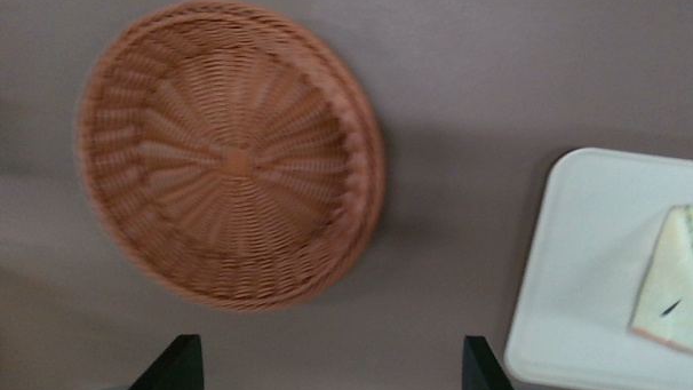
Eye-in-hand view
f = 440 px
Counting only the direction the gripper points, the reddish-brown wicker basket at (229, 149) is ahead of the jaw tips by 0.298 meters.
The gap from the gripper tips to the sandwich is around 0.387 meters.
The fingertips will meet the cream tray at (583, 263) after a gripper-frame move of 0.234 meters right, 0.060 meters down and 0.282 meters forward.
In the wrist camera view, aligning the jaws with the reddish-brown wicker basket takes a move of 0.127 meters left and 0.056 meters up.
